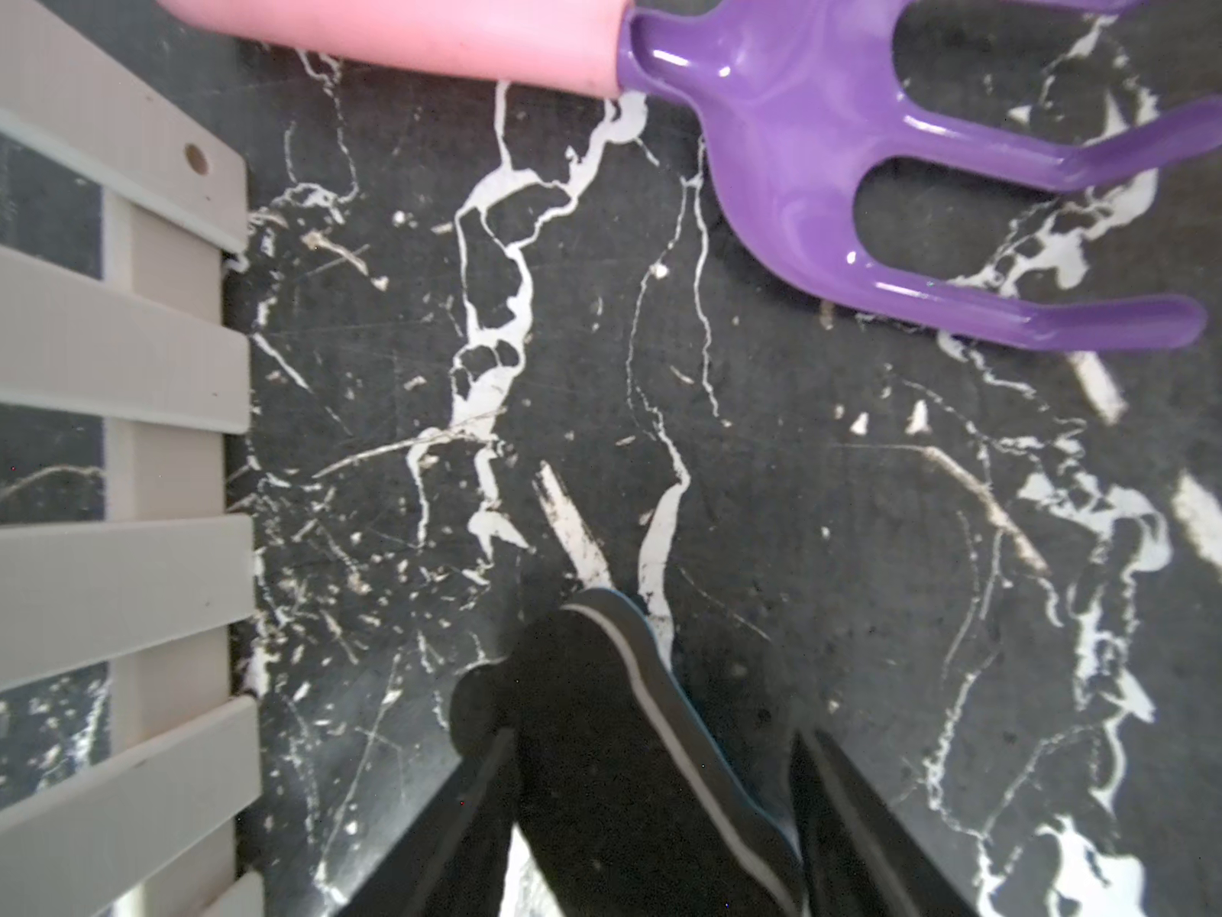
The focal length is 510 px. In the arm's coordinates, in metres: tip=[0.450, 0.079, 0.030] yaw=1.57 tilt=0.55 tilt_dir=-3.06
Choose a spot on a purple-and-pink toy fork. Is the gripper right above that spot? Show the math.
Purple-and-pink toy fork: pixel (780, 118)
Spot straight below the gripper: (664, 723)
Gap right in the image ≈ 0.022 m
Gap up in the image ≈ 0.115 m
Image right, in the arm's axes = (cos(yaw), sin(yaw)) = (cos(1.57), sin(1.57)) = (0.001, 1.000)
Image up, in the arm's axes = (-sin(yaw), cos(yaw)) = (-1.000, 0.001)
Move = gap right · image right + gap up · image up = 0.022 · (0.001, 1.000) + 0.115 · (-1.000, 0.001) = (-0.115, 0.022) m
Target = tip + move = (0.450, 0.079) + (-0.115, 0.022) = (0.335, 0.101) m
Length of the move = √((-0.115)² + 0.022²) = 0.117 m
Lined up (within 0.02 m)? 0.117 ≥ 0.02, so no
